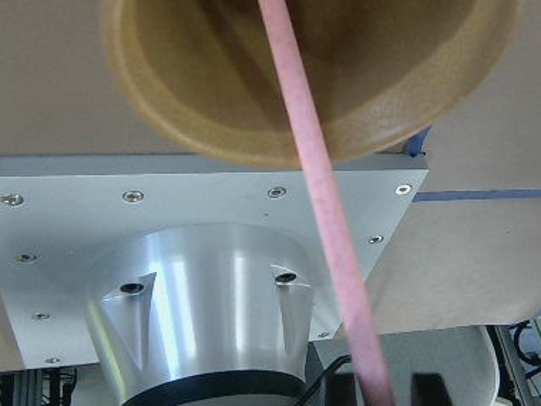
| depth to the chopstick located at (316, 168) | 6 in. |
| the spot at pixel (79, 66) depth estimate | 12 in. |
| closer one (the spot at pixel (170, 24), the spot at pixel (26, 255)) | The spot at pixel (170, 24). |
